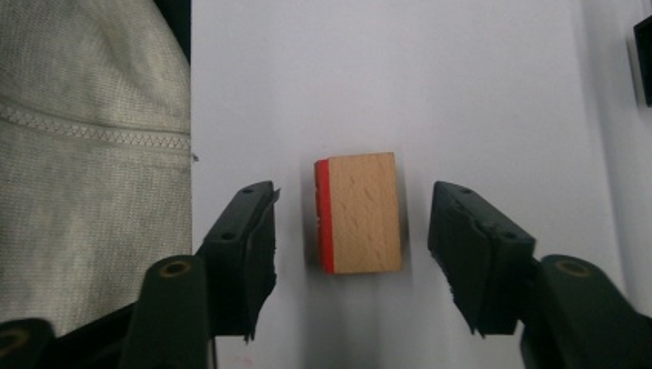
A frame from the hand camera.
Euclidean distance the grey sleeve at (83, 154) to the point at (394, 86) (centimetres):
13.7
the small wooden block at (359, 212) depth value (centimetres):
10.0
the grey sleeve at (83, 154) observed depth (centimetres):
14.7
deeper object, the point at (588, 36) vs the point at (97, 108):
point at (97, 108)
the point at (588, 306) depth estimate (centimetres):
5.2
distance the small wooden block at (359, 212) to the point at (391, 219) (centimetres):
1.0
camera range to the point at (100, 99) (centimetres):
15.5
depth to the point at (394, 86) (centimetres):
11.9
